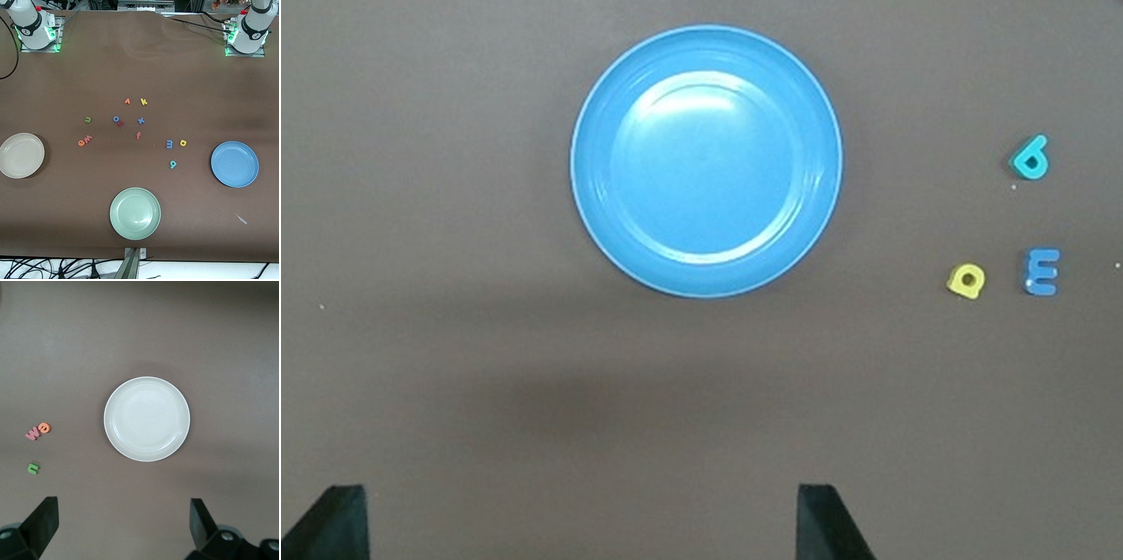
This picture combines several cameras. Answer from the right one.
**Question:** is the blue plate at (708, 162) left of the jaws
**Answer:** no

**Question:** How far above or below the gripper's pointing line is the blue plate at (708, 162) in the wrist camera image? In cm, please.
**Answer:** 8 up

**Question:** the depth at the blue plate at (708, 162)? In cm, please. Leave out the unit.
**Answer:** 55

